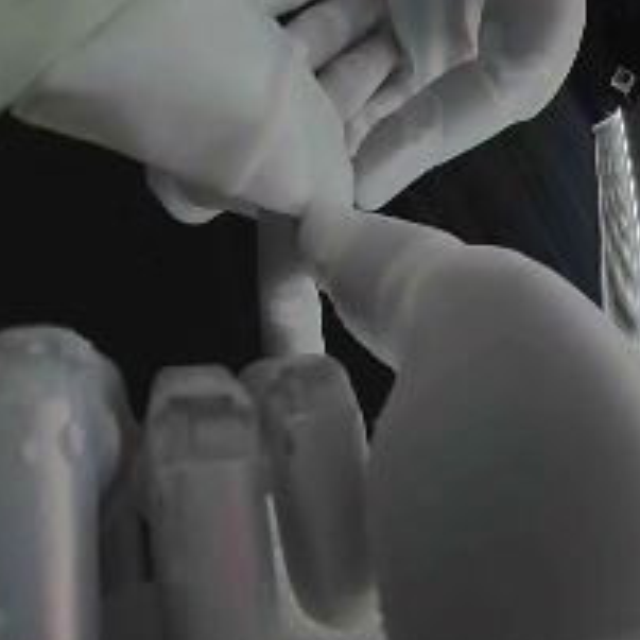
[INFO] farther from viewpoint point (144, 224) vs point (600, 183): Point (600, 183).
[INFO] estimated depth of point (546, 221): 4.9 ft.
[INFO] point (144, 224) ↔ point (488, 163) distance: 3.5 ft.
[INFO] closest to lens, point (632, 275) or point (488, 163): Point (488, 163).
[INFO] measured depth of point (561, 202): 5.5 ft.
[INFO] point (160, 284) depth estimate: 1.9 ft.
